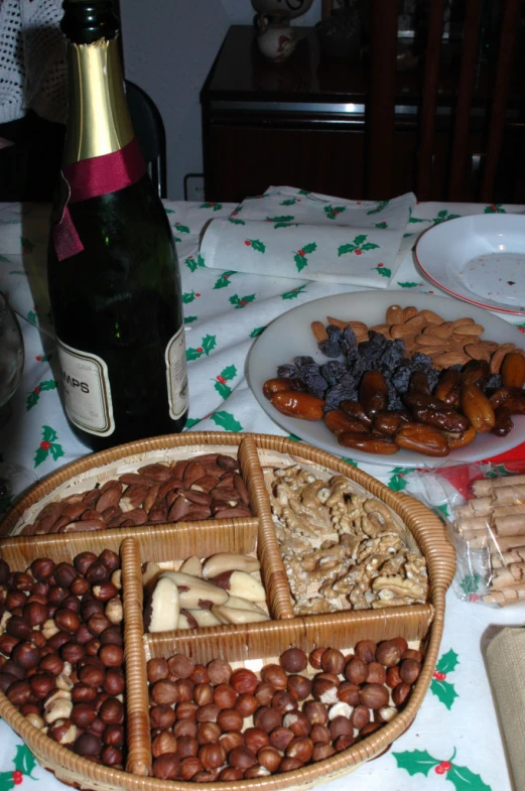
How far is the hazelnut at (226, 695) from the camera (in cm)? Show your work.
Edge pixels: (225, 682), (225, 709)
Actual size ≈ 1.7 cm
Apparent size = 709 - 682 = 27 px
Focal length ≈ 740 px
Distance = focal length * actual size / apparent size = 740 * 1.7 / 27 = 46.6 cm
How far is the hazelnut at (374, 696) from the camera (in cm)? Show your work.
Edge pixels: (359, 696), (389, 696)
Actual size ≈ 1.9 cm
Apparent size = 389 - 359 = 30 px
Distance = focal length * actual size / apparent size = 740 * 1.9 / 30 = 46.9 cm
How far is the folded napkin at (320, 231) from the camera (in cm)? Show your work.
Edge pixels: (203, 230), (402, 242)
Actual size ≈ 26.3 cm
Apparent size = sqrt((402 - 203)^2 + (242 - 230)^2) = 199 px
Distance = focal length * actual size / apparent size = 740 * 26.3 / 199 = 97.8 cm
